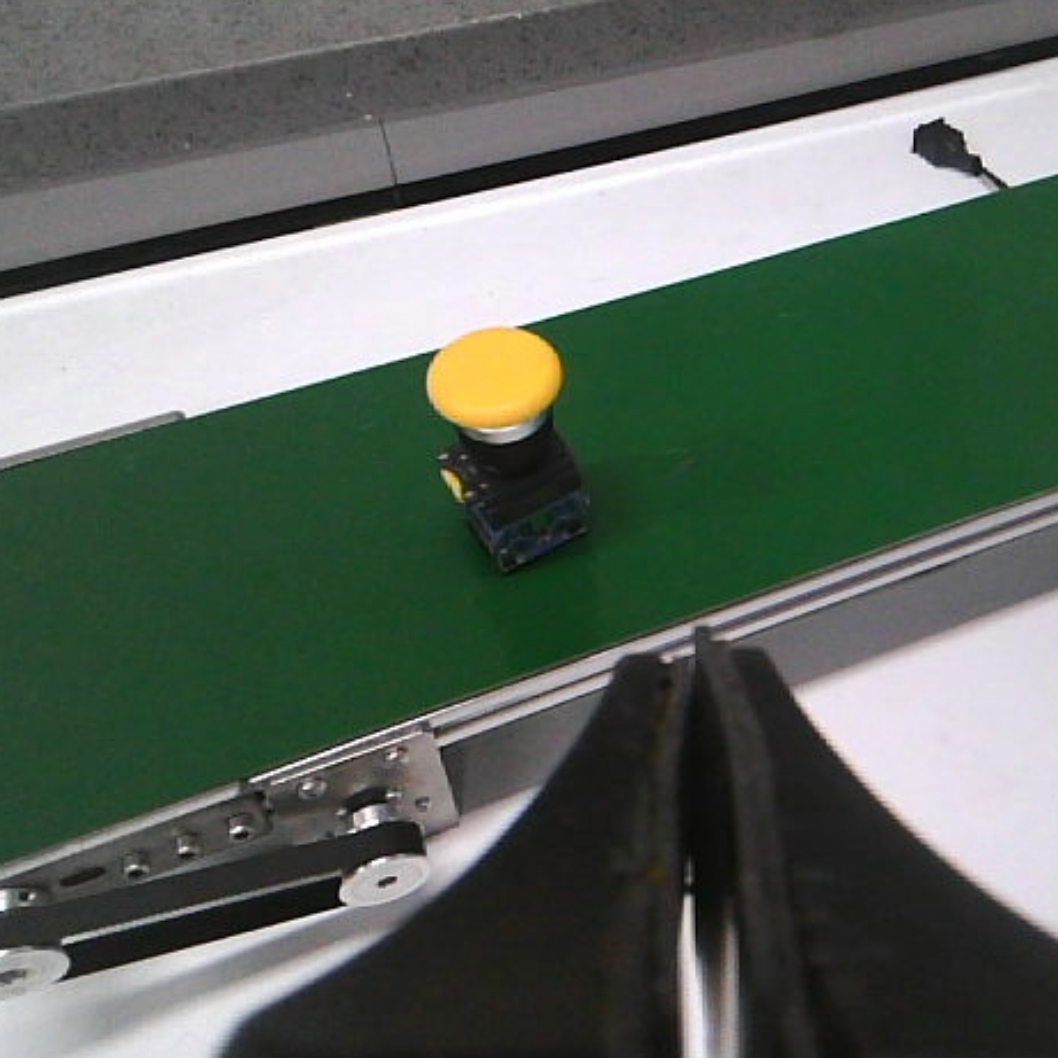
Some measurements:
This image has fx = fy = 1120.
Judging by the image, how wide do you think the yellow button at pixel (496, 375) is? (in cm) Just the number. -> 3.7
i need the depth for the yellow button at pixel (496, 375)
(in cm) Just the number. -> 31.1
